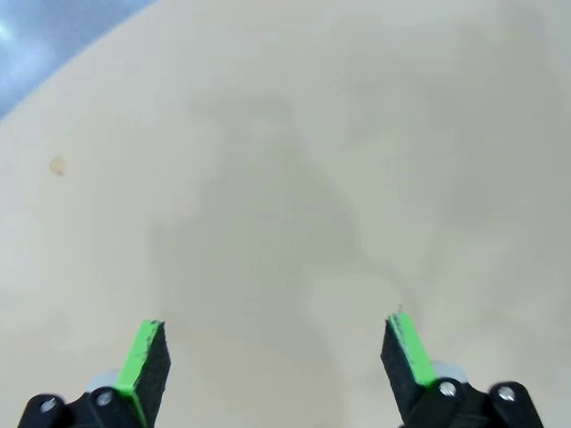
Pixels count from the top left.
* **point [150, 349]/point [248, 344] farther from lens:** Point [248, 344]
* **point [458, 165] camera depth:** 29.6 centimetres
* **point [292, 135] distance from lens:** 30.8 centimetres
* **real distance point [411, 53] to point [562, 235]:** 21.0 centimetres
